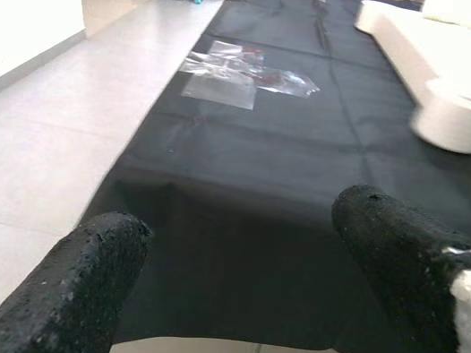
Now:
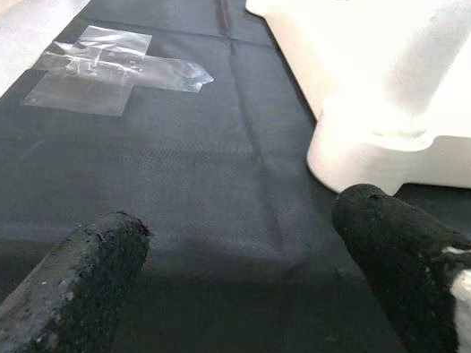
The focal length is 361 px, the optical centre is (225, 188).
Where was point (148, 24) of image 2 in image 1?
[259, 42]
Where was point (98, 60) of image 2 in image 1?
[227, 67]
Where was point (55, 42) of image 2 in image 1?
[192, 52]
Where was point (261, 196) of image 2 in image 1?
[366, 176]
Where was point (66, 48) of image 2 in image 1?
[202, 57]
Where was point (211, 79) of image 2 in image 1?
[318, 88]
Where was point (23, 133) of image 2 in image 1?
[187, 114]
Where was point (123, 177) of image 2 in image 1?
[261, 150]
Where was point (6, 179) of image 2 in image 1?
[183, 142]
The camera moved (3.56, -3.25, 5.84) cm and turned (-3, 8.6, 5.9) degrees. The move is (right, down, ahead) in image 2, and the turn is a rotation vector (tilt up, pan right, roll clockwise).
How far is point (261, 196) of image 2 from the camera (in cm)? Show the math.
Same point in image 1: (366, 176)
Lens distortion: small
Corrected for the turn = (366, 176) rotated by (3, -8.6, -5.9) degrees = (304, 147)
Disparity in y = 147 − 196 = -49 px
Pixels from centre = 147 − 188 = -41 px
Depth = (focal length × move down − pixels from centre × move ahead) / disparity = (361 × (-3.25) − (-41) × 5.84) / (-49) = (-1173.25 − (-239.44)) / (-49) = -933.81 / (-49) = 19.1 cm
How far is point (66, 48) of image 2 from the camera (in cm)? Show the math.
Same point in image 1: (202, 57)
Lens distortion: small
Corrected for the turn = (202, 57) rotated by (3, -8.6, -5.9) degrees = (131, 38)
Disparity in x = 131 − 66 = 65 px
Pixels from centre = 131 − 225 = -94 px
Depth = (focal length × move right − pixels from centre × move ahead) / disparity = (361 × 3.56 − (-94) × 5.84) / 65 = (1285.16 − (-548.96)) / 65 = 1834.12 / 65 = 28.2 cm
